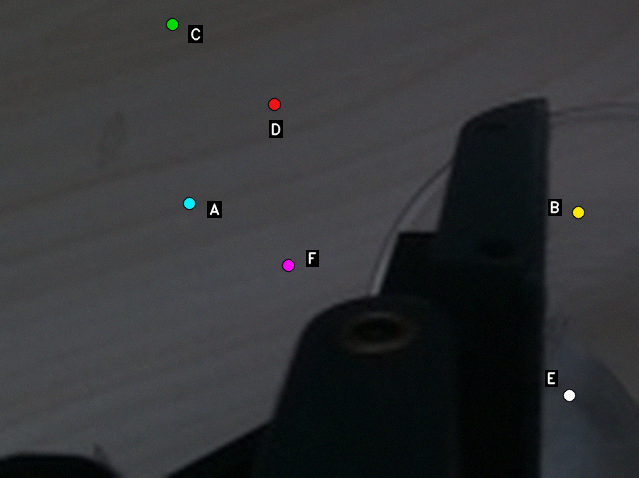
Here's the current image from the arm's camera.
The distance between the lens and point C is 11.1 inches.
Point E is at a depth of 6.8 inches.
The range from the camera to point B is 9.3 inches.
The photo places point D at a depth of 10.4 inches.
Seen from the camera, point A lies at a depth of 9.9 inches.
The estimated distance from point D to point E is 4.9 inches.
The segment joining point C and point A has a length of 2.4 inches.
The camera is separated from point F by 9.4 inches.
